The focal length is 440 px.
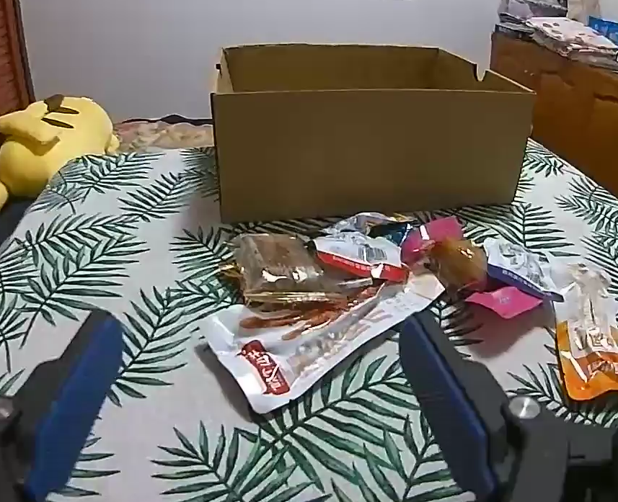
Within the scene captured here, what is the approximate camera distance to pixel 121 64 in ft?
6.216

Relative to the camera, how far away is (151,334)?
28.5cm

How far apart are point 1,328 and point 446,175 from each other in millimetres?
411

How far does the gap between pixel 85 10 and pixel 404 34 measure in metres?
1.621

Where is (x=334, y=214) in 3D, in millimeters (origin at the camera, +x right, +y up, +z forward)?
(24, 34, 418)

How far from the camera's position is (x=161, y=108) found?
2069mm

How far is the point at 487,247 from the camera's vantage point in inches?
14.30

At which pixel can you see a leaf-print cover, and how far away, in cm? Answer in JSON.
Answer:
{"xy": [122, 254], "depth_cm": 35.7}

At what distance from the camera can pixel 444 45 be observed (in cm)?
212.6

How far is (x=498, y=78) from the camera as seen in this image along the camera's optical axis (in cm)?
43.1

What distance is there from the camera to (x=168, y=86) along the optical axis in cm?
201.1

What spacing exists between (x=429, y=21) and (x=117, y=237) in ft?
7.199

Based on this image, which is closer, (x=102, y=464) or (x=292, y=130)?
(x=102, y=464)

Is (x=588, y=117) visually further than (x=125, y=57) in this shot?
No

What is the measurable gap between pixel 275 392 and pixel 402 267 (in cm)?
14.0

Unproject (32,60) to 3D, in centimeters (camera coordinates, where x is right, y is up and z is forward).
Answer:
(-138.6, 94.1, 176.5)

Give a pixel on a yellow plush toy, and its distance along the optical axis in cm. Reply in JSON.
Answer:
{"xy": [47, 139], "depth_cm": 85.6}

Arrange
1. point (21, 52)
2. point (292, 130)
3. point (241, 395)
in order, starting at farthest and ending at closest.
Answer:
point (21, 52), point (292, 130), point (241, 395)

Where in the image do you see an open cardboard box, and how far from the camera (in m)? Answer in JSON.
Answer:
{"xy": [371, 132], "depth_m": 0.370}

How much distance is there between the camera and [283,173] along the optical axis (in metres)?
0.382
